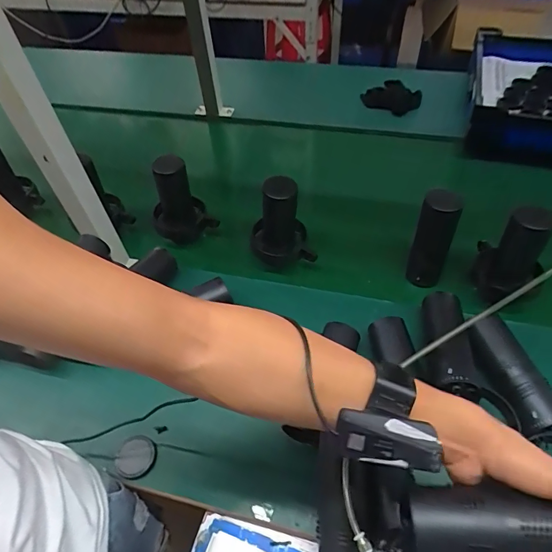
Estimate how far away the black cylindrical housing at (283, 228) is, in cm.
66.3
